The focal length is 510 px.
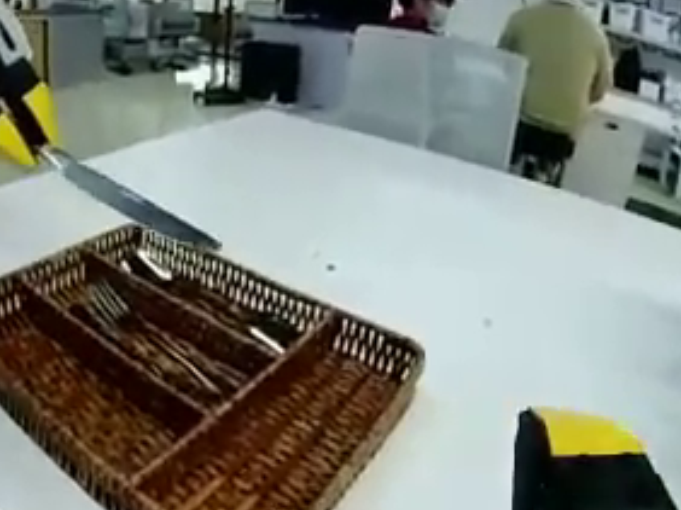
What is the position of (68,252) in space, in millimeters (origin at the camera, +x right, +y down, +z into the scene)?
(-272, 2, 466)

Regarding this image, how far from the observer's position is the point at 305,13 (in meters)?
4.818

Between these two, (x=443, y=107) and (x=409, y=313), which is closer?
(x=409, y=313)

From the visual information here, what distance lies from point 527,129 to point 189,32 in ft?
14.798

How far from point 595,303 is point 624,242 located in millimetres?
275

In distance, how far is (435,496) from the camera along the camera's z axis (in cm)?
35.6

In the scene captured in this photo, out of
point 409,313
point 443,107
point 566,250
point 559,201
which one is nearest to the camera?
point 409,313

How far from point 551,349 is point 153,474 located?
43.8 centimetres

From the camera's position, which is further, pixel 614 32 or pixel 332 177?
pixel 614 32

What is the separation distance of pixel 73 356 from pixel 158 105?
14.456 ft

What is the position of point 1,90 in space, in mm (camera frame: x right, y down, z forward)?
(-209, -102, 256)

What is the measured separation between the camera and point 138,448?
13.34 inches

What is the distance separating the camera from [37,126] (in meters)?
0.271

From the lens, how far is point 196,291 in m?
0.520

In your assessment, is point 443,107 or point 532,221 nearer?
point 532,221

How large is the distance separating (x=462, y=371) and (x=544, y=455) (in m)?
0.414

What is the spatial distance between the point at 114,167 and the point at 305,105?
400.0 cm

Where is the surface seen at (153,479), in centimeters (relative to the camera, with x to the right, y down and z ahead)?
(-11.0, 14.6, 28.7)

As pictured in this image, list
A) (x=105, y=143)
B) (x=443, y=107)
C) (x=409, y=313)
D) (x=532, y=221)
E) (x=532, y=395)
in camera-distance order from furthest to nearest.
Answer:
(x=105, y=143)
(x=443, y=107)
(x=532, y=221)
(x=409, y=313)
(x=532, y=395)

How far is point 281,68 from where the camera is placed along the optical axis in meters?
4.536

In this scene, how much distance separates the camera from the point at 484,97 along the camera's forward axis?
43.80 inches

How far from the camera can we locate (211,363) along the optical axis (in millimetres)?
433

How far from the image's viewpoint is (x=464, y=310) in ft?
1.943
